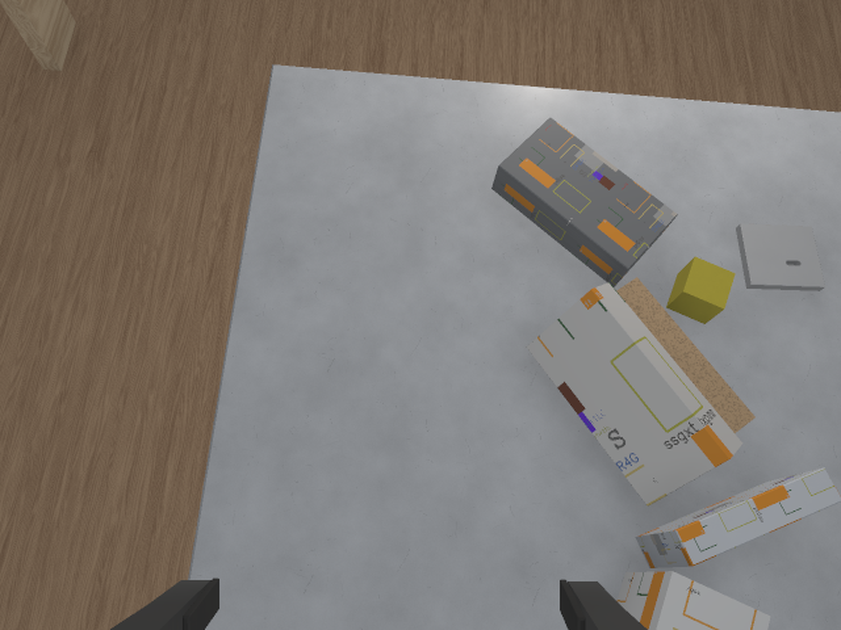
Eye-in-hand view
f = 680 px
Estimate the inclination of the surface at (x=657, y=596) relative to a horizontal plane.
About 90 deg.

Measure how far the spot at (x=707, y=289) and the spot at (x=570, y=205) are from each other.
About 13.1 cm.

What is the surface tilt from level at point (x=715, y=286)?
About 0 deg.

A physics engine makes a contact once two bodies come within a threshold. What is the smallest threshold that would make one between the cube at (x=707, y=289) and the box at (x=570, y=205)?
About 3.3 cm.

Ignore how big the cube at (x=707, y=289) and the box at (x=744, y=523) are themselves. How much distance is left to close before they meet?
About 13.6 cm.

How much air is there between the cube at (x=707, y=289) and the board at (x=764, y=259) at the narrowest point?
About 2.8 cm.

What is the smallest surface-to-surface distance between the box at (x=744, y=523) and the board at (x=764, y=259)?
About 16.8 cm.

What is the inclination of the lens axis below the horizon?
About 68 deg.

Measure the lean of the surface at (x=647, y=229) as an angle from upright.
About 90 deg.

